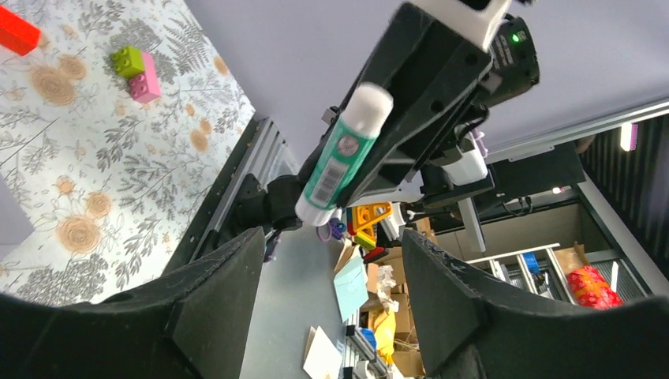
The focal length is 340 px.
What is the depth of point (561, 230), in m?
3.985
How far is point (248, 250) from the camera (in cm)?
12.3
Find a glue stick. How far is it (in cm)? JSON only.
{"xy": [356, 130], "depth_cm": 14.6}
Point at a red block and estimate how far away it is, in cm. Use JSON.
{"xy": [20, 35], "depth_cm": 34.0}
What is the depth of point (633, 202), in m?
3.525
